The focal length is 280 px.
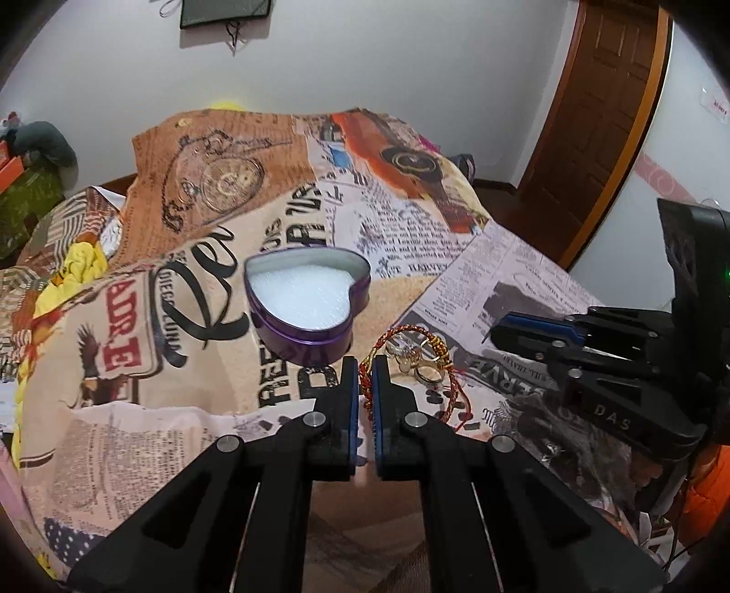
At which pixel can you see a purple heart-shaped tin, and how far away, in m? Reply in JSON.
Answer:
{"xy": [307, 301], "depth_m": 0.194}

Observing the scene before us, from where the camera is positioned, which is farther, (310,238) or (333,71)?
(333,71)

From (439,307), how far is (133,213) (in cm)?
57.8

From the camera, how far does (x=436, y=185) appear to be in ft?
2.00

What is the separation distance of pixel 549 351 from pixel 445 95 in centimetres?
169.8

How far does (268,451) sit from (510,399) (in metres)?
0.17

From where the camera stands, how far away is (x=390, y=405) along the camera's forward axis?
0.09 metres

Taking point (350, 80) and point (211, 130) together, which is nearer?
point (211, 130)

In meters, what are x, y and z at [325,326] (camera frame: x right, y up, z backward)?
(-0.025, -0.020, -0.170)

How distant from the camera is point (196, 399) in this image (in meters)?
0.16

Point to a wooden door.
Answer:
[602,119]

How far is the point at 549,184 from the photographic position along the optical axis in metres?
1.60

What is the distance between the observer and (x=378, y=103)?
1.24 meters

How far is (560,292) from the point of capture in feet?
0.92

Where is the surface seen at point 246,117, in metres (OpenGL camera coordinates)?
(-0.311, 0.460, -0.577)

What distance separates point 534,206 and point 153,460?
2320mm

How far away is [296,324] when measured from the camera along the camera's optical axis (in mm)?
170

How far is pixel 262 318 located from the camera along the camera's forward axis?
17.6 centimetres

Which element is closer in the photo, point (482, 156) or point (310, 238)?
point (310, 238)
